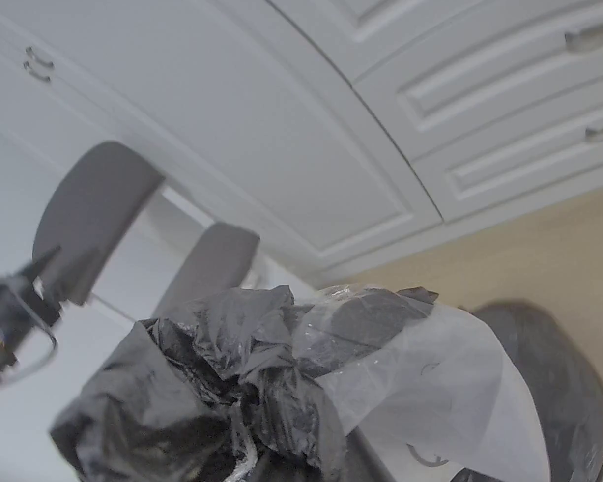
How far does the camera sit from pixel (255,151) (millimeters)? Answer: It's 523 mm away.
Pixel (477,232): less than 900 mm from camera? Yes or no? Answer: yes
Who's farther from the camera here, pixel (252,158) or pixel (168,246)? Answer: Probably pixel (168,246).
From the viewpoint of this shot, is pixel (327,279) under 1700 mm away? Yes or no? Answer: yes
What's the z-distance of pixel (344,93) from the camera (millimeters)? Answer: It's 400 mm away.
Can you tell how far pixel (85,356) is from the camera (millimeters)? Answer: Estimated at 672 mm.
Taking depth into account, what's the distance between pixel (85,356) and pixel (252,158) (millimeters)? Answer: Estimated: 868 mm.
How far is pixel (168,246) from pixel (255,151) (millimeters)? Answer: Approximately 547 mm.
